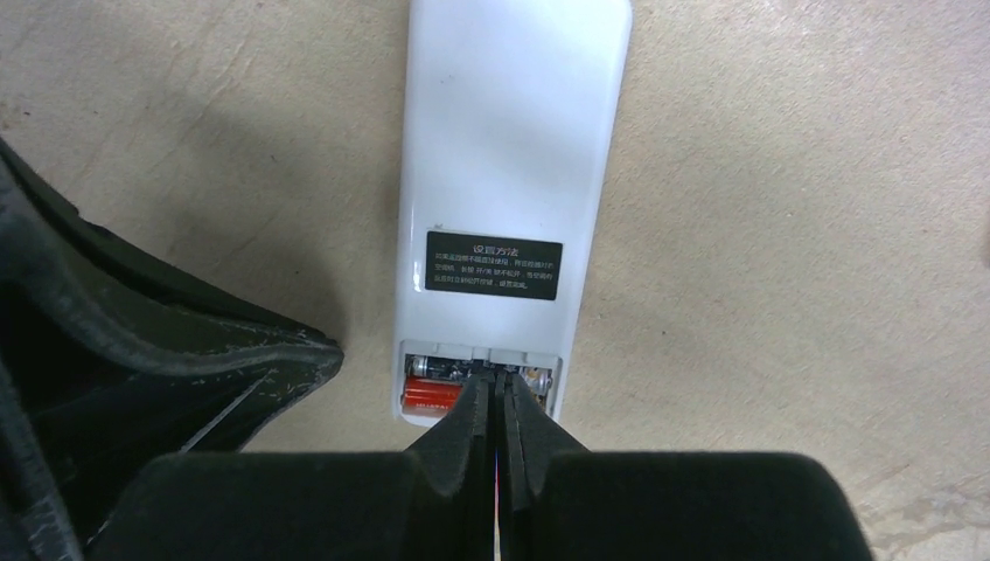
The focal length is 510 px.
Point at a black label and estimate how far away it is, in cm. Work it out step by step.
Location: (475, 263)
Edge pixels: (426, 260), (558, 271)
Size in pixels = sqrt((558 - 426)^2 + (271 - 260)^2) = 132 px
Real size: about 3.6 cm
Depth = focal length * real size / size in pixels = 510 * 3.6 / 132 = 13.9 cm
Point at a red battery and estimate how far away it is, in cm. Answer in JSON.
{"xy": [427, 394], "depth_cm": 15.8}
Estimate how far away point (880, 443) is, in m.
0.185
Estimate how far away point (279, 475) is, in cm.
3.3
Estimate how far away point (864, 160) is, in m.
0.149
